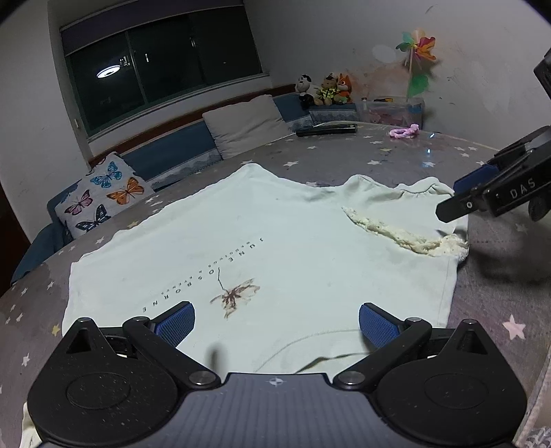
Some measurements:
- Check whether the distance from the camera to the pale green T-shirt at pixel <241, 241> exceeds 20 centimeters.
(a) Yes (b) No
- a
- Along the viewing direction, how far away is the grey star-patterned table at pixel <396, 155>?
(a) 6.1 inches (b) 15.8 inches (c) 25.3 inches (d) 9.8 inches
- b
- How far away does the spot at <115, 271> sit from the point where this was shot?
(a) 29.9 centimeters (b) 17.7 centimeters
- a
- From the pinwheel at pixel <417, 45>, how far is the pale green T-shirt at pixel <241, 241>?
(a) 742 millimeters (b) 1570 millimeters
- b
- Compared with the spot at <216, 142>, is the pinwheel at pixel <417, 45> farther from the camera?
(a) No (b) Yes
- a
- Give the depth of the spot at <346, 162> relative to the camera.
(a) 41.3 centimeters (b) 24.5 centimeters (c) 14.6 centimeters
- a
